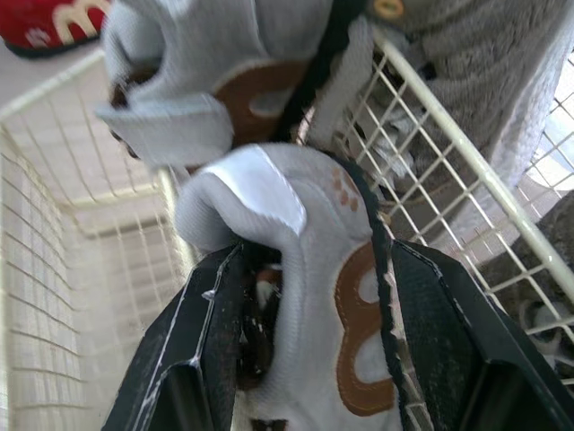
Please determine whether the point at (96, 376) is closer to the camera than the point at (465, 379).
No.
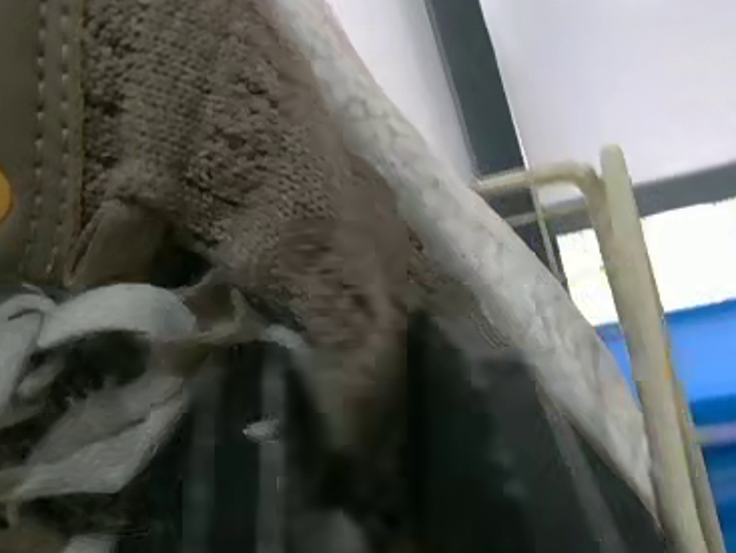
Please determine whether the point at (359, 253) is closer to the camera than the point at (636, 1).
Yes.
